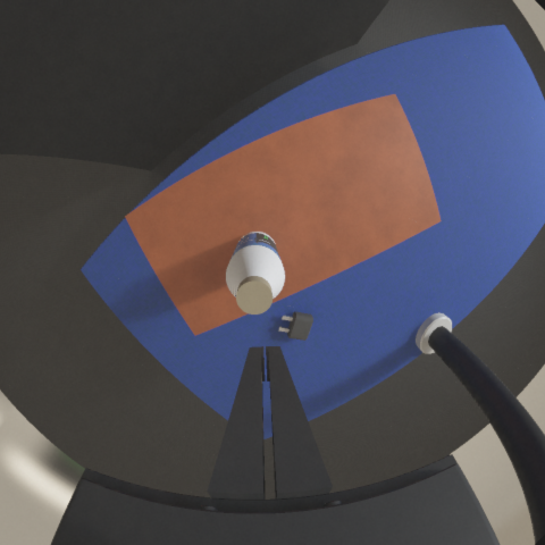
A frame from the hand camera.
To bring the fingertips to the bottle, the gripper must move 0.006 meters left, 0.024 meters up and 0.094 meters forward.
For a straight-on approach to the point at 243,209, shift the end effector 0.025 meters left and 0.068 meters up.
Relative to the end effector, the charger falls on the right.
In this image, the point at 172,249 sits on the gripper's left.
